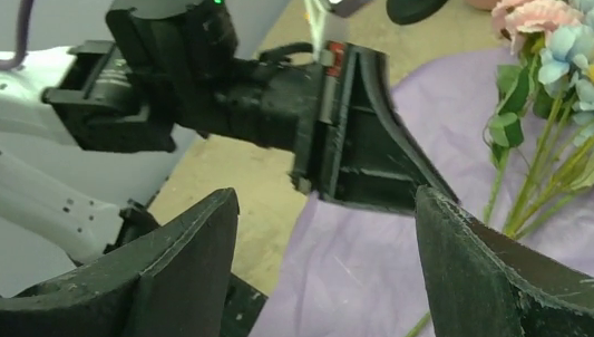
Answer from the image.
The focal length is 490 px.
### From this vantage point, how far off is the surface at (593, 148) (inches)? A rough figure will do. Number only.
16

### Give me the depth of the surface at (194, 231). Answer in inches. A rough figure will do. Number only.
4

### So how far is the surface at (197, 87) from the surface at (280, 8) (inches)? A rough figure will do. Number only.
31

### What's the camera's distance to the surface at (280, 8) (inches)? A rough figure will do. Number only.
41

### Between the surface at (500, 47) and the surface at (229, 228), how far is it (inches)? A rough figure will do. Number only.
20

### distance from camera to the surface at (197, 87) (inches)? A rough figure will do. Number only.
13

